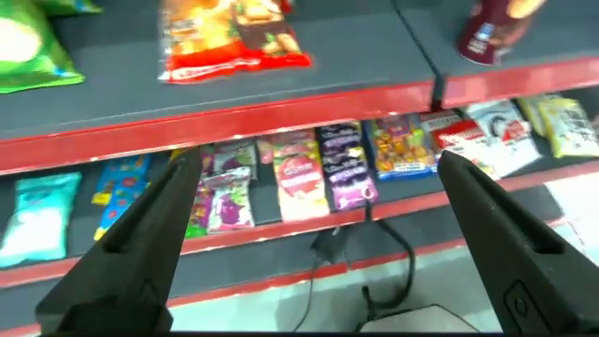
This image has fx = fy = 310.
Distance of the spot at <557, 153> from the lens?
83 centimeters
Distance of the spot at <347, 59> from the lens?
40 centimeters
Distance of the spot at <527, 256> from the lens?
8 centimeters
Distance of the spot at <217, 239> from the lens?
73 centimeters
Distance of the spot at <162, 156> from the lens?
81 centimeters
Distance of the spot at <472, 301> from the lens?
113 centimeters
